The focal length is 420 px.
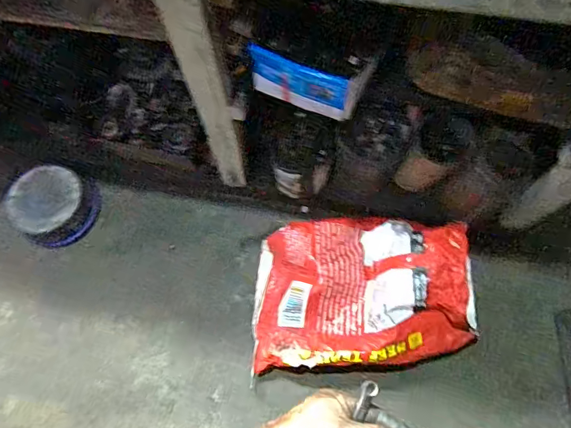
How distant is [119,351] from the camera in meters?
1.103

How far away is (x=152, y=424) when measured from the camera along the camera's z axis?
1.031 meters

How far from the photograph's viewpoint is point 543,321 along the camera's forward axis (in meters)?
1.105

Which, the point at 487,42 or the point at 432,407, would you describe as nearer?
the point at 487,42

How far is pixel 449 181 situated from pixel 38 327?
1.111 metres

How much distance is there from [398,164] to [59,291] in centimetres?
94.9

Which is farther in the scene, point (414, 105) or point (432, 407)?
point (432, 407)

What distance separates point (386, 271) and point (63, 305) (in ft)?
2.807

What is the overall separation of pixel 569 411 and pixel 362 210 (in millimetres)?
687

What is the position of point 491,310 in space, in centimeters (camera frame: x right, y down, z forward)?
(55.9, 26.2, 115.0)

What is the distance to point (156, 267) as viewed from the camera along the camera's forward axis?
1183mm

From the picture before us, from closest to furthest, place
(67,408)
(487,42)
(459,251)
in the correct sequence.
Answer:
1. (487,42)
2. (459,251)
3. (67,408)

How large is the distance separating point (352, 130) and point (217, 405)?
0.750 metres

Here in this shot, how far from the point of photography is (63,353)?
1.106 m

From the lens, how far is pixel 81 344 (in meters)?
1.108

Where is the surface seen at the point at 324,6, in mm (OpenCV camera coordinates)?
(66, -349, 712)

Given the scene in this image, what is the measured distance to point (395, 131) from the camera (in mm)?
925

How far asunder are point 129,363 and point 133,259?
27.6cm

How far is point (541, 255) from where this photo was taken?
3.689 feet

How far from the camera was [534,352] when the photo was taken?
109.6 centimetres

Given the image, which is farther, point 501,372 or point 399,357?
point 501,372

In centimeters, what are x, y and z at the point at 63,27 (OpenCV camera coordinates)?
(-53.5, -44.9, 102.3)

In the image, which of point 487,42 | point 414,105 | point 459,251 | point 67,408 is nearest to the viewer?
point 487,42
